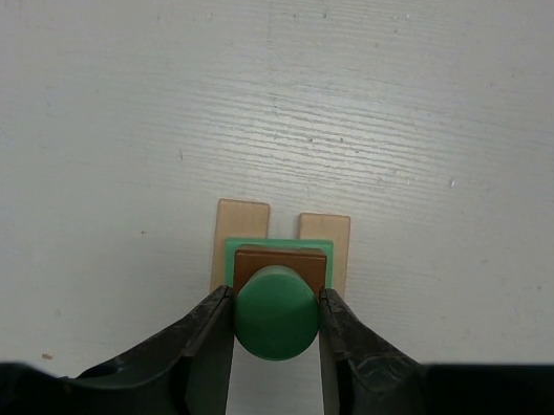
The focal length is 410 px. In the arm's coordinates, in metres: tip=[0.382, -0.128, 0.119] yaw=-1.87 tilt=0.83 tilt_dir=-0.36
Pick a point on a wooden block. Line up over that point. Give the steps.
Wooden block: pixel (240, 218)
Where the gripper would land: (277, 297)
Offset right in the picture ≈ -0.020 m
Offset up in the picture ≈ 0.030 m
Picture right, in the arm's axes = (cos(yaw), sin(yaw)) = (cos(-1.87), sin(-1.87)) = (-0.295, -0.956)
Picture up, in the arm's axes = (-sin(yaw), cos(yaw)) = (0.956, -0.295)
Move = offset right × picture right + offset up × picture up = -0.020 × (-0.295, -0.956) + 0.030 × (0.956, -0.295) = (0.035, 0.010) m
Goal = tip + move = (0.382, -0.128) + (0.035, 0.010) = (0.417, -0.118) m
Length of the move = √(0.035² + 0.010²) = 0.036 m
Already lined up (within 0.02 m)? 0.036 ≥ 0.02, so no
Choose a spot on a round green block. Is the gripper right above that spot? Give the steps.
Round green block: pixel (275, 305)
Where the gripper would land: (277, 297)
Offset right in the picture ≈ -0.002 m
Offset up in the picture ≈ -0.002 m
Picture right, in the arm's axes = (cos(yaw), sin(yaw)) = (cos(-1.87), sin(-1.87)) = (-0.295, -0.956)
Picture up, in the arm's axes = (-sin(yaw), cos(yaw)) = (0.956, -0.295)
Move = offset right × picture right + offset up × picture up = -0.002 × (-0.295, -0.956) + (-0.002) × (0.956, -0.295) = (-0.001, 0.003) m
Goal = tip + move = (0.382, -0.128) + (-0.001, 0.003) = (0.381, -0.125) m
Length of the move = √((-0.001)² + 0.003²) = 0.003 m
Lined up (within 0.02 m)? 0.003 < 0.02, so yes
